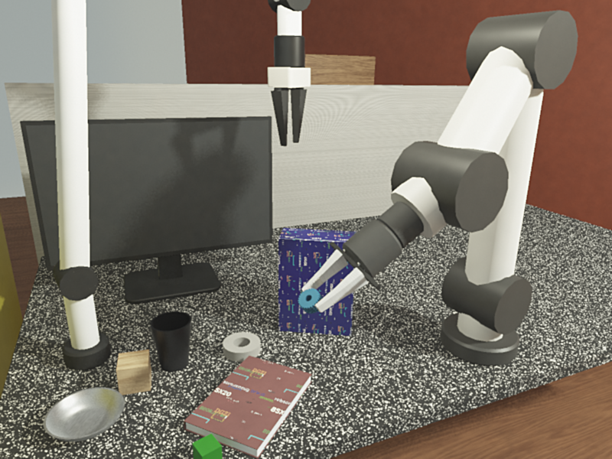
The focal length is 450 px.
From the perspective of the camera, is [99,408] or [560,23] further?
[99,408]

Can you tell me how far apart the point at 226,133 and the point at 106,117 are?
1.326 ft

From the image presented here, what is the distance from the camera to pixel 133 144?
990 millimetres

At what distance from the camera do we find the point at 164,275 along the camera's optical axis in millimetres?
1118

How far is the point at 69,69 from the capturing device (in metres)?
0.667

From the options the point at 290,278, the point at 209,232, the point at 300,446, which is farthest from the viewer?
the point at 209,232

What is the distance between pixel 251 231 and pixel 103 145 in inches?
15.52

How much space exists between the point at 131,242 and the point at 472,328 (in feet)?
2.492

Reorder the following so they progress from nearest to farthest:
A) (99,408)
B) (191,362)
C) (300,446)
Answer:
1. (300,446)
2. (99,408)
3. (191,362)

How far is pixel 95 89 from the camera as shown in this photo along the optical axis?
120.3cm

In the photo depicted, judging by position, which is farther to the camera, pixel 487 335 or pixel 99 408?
pixel 487 335

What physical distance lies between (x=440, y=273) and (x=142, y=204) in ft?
2.523

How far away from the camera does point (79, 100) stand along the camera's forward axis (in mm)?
687

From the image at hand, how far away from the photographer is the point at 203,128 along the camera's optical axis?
1037 mm

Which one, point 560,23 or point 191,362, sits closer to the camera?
point 560,23

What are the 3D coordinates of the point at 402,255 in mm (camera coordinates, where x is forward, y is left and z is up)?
(1327, -280, -75)

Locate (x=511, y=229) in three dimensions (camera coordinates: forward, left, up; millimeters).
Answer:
(767, -347, 1)

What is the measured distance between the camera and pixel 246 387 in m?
0.733

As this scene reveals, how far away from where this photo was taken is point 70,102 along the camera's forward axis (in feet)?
2.228

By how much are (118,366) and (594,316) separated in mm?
977

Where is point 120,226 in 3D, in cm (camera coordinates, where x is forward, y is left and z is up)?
(103.3, 42.2, 0.6)

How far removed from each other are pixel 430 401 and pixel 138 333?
566 millimetres

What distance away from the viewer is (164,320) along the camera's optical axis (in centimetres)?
81.3
